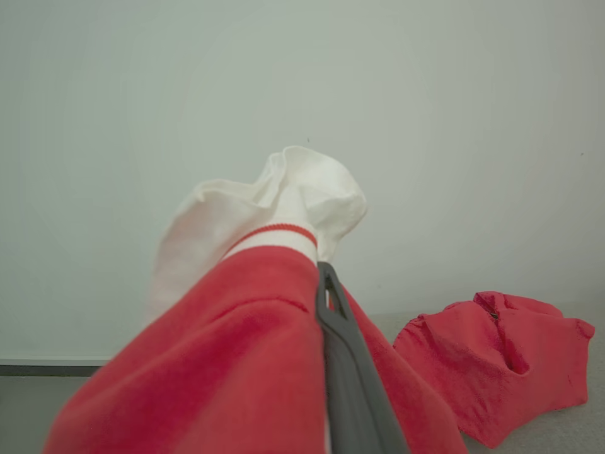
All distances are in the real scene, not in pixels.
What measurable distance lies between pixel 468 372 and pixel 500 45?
55.3cm

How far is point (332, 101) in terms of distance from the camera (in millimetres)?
579

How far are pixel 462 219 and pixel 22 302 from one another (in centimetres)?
106.5

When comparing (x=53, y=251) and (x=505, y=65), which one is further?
(x=53, y=251)

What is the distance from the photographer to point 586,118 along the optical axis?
54.6 centimetres

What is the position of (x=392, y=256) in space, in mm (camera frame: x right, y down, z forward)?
(196, 65, 666)

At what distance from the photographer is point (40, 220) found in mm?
685

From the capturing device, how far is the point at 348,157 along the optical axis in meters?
0.60

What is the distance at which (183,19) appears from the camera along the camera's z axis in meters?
0.55

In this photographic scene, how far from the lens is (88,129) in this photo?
24.38 inches

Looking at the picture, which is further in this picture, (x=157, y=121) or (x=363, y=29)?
(x=157, y=121)

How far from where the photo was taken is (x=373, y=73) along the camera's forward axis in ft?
1.83

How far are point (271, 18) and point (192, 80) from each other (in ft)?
0.58

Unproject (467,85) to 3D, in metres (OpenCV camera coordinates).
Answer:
(0.293, -0.252, 0.551)

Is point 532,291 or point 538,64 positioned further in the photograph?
point 532,291

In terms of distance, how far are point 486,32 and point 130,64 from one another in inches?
24.69

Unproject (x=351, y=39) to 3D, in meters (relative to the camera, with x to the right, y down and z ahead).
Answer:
(0.083, -0.321, 0.546)

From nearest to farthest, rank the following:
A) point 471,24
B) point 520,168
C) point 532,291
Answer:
point 471,24
point 520,168
point 532,291

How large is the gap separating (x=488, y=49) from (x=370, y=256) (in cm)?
43.2

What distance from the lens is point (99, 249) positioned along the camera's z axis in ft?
2.29

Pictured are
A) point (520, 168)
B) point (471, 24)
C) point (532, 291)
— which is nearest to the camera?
point (471, 24)

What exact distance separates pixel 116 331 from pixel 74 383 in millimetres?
215

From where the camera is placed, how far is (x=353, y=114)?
0.58 meters
